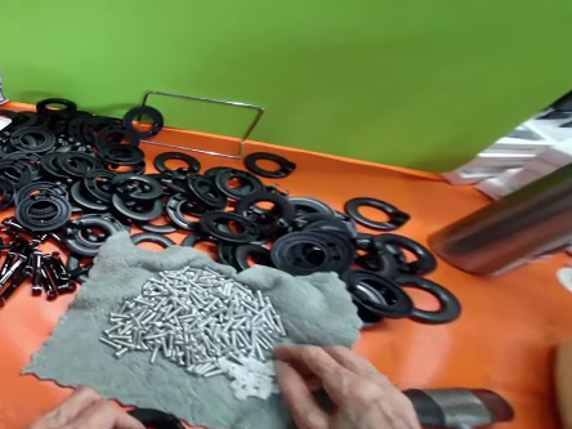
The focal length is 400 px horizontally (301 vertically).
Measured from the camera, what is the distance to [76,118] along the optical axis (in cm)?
47.9

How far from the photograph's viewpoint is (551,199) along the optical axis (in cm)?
50.7

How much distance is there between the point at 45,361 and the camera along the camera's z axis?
28.8 centimetres

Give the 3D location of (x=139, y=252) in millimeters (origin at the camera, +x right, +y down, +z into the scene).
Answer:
(-118, 49, 369)

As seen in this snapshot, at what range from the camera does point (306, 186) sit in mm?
572

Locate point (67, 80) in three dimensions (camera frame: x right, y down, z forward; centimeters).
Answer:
(-26.3, -24.6, 49.1)

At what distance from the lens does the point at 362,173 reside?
25.11 inches

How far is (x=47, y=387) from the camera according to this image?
0.913 ft

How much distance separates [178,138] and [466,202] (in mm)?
350

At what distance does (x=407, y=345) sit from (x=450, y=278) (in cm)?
13.2

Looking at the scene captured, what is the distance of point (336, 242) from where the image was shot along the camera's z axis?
470 mm

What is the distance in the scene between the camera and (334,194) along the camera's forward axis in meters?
0.58

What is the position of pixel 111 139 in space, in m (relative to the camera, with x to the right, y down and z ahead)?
(-0.204, -0.132, 0.512)

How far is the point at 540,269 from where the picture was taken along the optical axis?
0.63 metres
